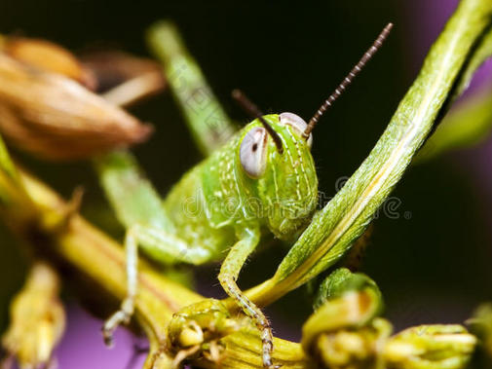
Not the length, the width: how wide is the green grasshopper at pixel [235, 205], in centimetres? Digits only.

0.6

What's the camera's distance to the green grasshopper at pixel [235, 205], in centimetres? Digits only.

5.2

